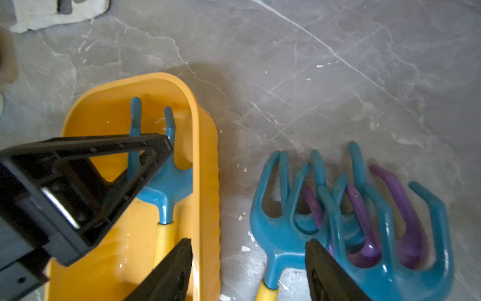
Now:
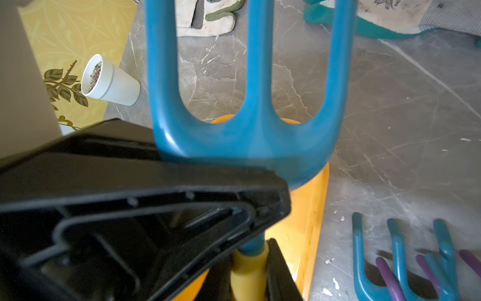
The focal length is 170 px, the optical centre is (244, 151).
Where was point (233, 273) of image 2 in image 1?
moved
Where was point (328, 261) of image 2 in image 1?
[240, 217]
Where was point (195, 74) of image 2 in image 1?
[73, 66]
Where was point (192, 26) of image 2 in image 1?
[58, 12]
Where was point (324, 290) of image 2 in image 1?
[242, 248]
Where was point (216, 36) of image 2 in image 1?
[91, 19]
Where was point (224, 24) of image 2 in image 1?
[96, 3]
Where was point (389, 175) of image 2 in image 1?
[274, 115]
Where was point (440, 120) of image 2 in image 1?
[300, 55]
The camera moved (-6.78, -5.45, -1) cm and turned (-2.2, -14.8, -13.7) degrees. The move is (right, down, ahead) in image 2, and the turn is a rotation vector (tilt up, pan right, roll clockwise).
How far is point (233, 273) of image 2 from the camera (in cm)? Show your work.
Same point in image 1: it moved, so can't triangulate
Depth by eye ≈ 7.0 cm
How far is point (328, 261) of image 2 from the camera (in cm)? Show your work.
Same point in image 1: (240, 217)
Lens distortion: small, but non-square pixels can throw off triangulation
Depth by eye ≈ 19.5 cm
